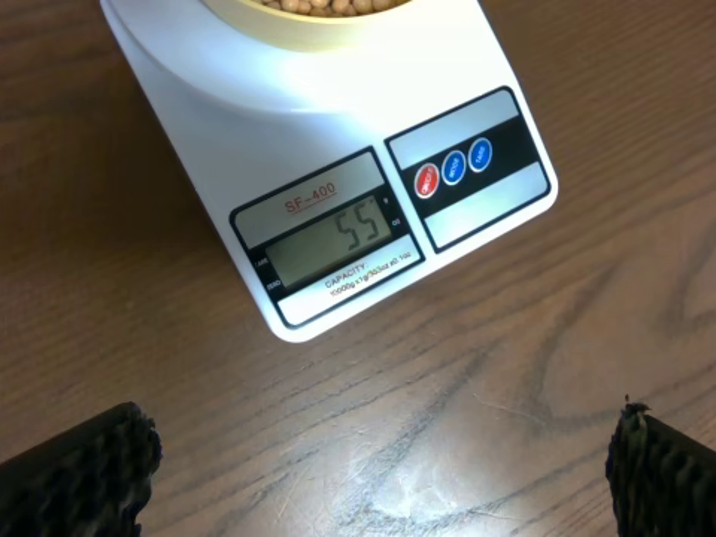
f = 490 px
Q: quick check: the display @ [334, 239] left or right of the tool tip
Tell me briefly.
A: Left for the display @ [334, 239].
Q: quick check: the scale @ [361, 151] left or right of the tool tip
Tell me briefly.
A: Left for the scale @ [361, 151].
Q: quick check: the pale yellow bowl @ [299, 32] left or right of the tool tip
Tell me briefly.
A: Left for the pale yellow bowl @ [299, 32].
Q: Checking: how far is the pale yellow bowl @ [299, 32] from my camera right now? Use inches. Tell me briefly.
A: Depth: 6.0 inches.
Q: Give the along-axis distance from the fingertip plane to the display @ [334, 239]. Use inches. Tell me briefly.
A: The display @ [334, 239] is 4.7 inches ahead.
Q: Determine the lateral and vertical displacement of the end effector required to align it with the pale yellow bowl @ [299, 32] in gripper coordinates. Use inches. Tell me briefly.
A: It's 1.1 inches to the left and 2.8 inches up.
